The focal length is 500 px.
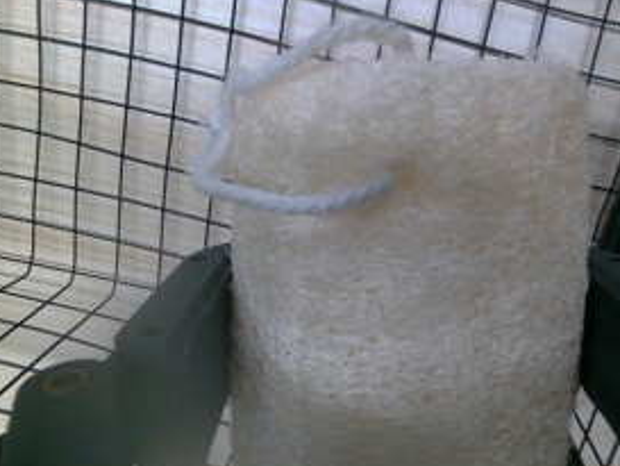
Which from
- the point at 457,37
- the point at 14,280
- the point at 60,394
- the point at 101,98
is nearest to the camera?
the point at 60,394

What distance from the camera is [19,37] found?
143 millimetres

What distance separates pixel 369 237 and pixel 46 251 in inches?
5.05

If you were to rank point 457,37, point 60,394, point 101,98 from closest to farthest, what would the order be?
point 60,394
point 457,37
point 101,98

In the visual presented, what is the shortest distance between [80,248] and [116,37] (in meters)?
0.06

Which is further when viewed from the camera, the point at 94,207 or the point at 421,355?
the point at 94,207

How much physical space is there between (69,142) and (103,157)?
0.01m

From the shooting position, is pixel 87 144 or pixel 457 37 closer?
pixel 457 37

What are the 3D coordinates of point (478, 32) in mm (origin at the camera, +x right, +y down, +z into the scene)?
(41, -49, 118)

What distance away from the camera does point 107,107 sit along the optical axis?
0.468ft

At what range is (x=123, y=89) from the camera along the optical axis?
0.14m

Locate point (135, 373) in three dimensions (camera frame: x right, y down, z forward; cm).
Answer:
(-2.3, 1.9, 6.8)

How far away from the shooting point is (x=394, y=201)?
64mm

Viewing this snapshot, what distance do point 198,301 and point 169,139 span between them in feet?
0.24

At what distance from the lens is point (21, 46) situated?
143 millimetres

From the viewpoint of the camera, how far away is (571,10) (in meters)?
0.11

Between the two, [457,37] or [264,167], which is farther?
[457,37]

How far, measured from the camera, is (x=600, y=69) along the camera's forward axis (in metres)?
0.11

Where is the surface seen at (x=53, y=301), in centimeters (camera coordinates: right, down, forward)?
(-8.0, 2.2, 16.2)

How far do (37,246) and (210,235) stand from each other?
5.6cm

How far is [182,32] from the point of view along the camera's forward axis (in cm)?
13.3

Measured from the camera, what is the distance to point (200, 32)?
0.13m

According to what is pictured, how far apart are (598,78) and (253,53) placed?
0.283ft
